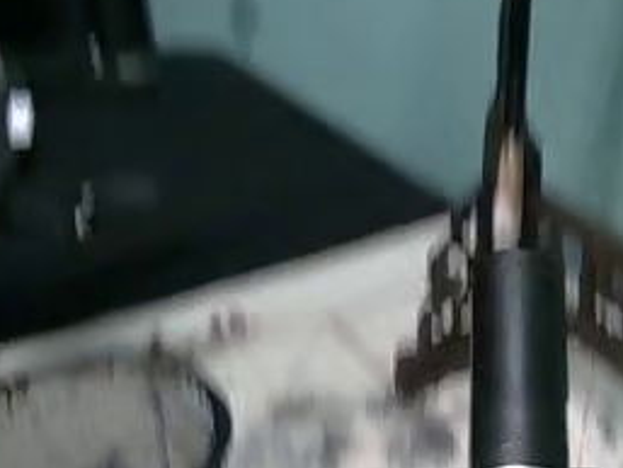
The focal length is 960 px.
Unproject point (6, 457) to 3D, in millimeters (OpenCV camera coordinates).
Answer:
(-99, 74, 341)

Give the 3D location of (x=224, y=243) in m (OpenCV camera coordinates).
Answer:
(-0.050, 0.005, 0.589)

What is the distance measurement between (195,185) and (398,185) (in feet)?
0.447

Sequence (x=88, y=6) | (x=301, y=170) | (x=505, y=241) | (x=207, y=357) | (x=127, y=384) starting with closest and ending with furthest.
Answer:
1. (x=127, y=384)
2. (x=505, y=241)
3. (x=207, y=357)
4. (x=301, y=170)
5. (x=88, y=6)

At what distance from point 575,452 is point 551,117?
0.199m

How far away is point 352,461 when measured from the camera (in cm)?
41.4

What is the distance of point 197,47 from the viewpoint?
92.4 centimetres

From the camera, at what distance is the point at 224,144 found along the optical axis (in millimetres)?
717

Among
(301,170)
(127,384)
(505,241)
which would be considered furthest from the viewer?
(301,170)

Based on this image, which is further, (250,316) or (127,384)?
(250,316)

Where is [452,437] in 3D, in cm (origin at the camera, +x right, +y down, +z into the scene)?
(6.3, 9.0, 42.3)

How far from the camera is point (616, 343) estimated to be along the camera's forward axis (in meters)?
0.372

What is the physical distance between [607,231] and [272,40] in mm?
505

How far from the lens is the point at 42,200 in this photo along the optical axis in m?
0.404

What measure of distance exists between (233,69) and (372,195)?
10.94 inches

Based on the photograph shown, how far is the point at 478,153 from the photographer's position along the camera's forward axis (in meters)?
0.594

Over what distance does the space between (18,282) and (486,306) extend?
433 millimetres

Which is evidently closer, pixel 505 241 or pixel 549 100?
pixel 505 241

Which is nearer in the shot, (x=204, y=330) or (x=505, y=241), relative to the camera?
(x=505, y=241)

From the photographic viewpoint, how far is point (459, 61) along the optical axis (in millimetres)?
591

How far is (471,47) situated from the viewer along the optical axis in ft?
1.882

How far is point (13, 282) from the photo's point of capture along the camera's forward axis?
0.563 metres

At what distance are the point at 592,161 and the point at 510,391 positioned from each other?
1.190ft
